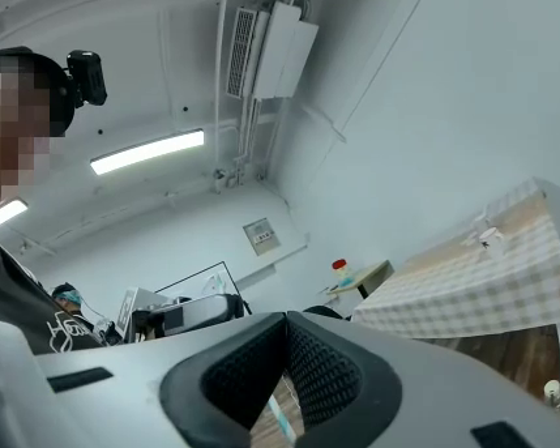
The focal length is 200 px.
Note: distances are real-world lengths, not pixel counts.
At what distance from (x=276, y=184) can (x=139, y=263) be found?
8.734ft

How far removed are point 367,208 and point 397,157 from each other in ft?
2.216

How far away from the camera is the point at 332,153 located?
85.63 inches

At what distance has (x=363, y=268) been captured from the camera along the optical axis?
7.973ft

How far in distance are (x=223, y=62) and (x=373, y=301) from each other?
2.660 meters

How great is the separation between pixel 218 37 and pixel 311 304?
352.3 centimetres

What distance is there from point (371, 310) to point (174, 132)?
2.875 m

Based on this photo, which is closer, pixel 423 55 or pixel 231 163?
pixel 423 55

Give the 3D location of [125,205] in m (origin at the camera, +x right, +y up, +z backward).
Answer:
(-2.286, 0.254, -2.513)

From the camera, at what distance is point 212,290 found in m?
2.305

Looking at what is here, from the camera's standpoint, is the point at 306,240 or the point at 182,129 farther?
the point at 306,240

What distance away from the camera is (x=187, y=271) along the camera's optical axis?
9.045ft

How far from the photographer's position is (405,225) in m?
1.691

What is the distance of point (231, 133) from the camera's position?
270.9cm

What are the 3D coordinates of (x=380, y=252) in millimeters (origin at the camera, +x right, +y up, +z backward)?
(1147, -336, -2096)

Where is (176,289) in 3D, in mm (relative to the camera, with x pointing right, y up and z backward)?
(-1258, -800, -2212)

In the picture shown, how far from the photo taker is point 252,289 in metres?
2.907

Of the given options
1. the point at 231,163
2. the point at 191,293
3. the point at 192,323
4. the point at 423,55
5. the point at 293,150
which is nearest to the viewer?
the point at 192,323

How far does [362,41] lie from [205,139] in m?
2.291

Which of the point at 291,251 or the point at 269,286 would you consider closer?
the point at 269,286

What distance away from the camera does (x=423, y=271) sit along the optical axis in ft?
2.987

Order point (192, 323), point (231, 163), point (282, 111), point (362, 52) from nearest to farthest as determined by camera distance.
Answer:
point (192, 323)
point (362, 52)
point (282, 111)
point (231, 163)

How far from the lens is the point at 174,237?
289.1 centimetres
